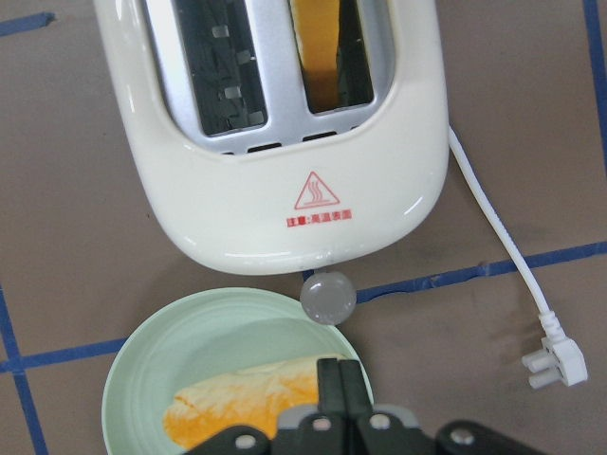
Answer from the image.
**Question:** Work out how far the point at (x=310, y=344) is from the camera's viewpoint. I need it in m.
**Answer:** 0.330

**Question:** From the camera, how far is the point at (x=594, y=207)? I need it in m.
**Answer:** 0.326

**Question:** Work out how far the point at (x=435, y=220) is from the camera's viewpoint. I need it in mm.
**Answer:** 327

